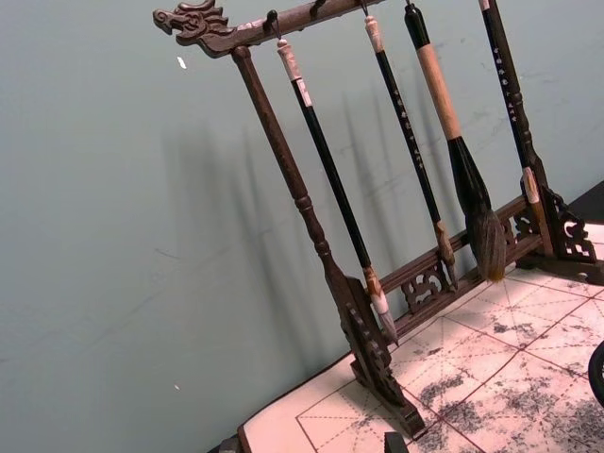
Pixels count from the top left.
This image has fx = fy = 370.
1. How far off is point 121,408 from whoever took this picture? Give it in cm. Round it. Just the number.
35
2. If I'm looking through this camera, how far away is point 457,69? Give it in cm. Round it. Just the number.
44
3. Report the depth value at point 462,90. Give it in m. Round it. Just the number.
0.45
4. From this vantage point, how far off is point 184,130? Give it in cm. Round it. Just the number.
35
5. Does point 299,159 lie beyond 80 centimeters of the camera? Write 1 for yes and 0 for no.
0
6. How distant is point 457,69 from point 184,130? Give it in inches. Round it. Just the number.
13
